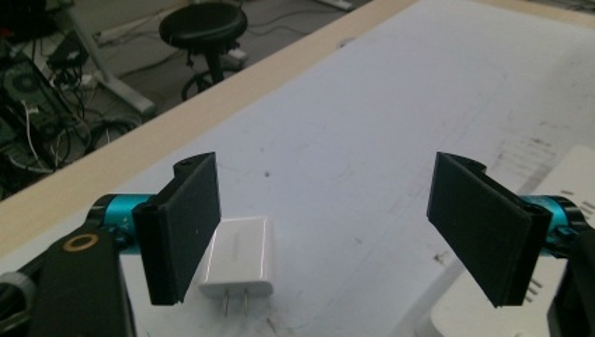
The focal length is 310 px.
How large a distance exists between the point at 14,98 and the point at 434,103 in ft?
4.719

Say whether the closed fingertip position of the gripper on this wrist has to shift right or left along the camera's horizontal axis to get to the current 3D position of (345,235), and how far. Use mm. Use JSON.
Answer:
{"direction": "right", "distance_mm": 28}

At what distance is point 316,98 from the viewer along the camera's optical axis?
353 millimetres

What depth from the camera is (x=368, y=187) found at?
266 mm

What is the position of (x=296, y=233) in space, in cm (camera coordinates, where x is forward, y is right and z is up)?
(23.8, -0.1, -5.1)

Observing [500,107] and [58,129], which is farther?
[58,129]

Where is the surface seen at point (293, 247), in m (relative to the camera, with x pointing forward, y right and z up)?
(0.230, -0.003, -0.060)

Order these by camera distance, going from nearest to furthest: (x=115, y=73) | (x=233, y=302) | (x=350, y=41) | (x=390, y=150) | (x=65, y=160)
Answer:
(x=233, y=302) → (x=390, y=150) → (x=350, y=41) → (x=65, y=160) → (x=115, y=73)

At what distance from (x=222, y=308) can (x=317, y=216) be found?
9.7cm

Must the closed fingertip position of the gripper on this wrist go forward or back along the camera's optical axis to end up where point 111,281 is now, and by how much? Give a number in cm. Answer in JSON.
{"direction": "back", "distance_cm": 6.0}

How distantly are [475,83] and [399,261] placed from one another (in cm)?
26.3

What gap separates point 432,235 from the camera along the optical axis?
0.233m

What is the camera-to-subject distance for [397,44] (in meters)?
0.434

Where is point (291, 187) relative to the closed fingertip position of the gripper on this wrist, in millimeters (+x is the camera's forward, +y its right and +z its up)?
(155, -15, -9)

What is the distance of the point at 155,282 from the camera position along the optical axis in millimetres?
71

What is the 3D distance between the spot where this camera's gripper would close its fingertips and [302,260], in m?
0.125

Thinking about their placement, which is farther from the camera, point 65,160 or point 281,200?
point 65,160

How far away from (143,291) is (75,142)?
135.2 centimetres

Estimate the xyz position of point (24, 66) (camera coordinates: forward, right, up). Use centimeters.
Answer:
(114.5, -103.4, 38.6)

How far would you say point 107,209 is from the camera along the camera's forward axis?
0.255ft

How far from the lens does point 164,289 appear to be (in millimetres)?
71

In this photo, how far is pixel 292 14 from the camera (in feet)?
6.763

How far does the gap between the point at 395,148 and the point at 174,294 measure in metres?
0.261

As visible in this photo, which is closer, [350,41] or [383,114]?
[383,114]

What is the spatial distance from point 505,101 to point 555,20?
260mm

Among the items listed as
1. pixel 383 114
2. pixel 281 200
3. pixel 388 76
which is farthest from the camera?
pixel 388 76

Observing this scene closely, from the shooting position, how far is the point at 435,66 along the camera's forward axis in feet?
1.280
